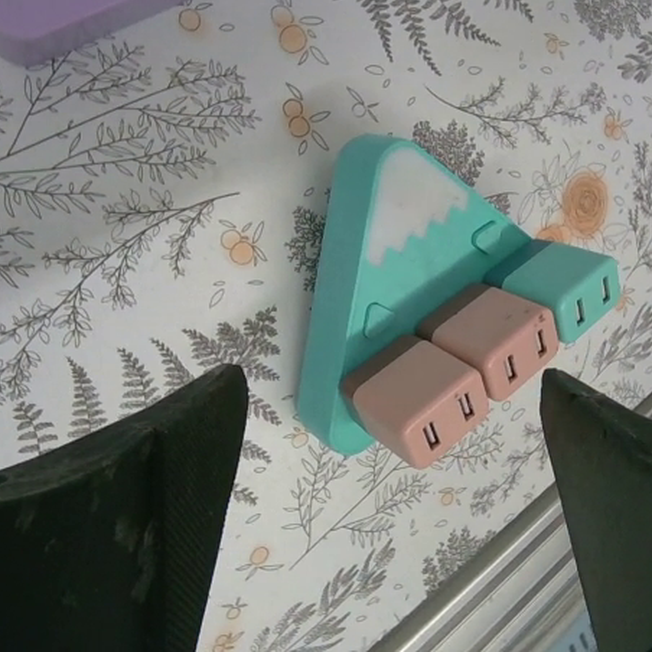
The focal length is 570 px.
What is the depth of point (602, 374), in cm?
36.9
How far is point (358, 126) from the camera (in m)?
0.264
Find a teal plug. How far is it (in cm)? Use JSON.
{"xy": [573, 280], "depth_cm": 23.5}
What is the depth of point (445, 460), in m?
0.311
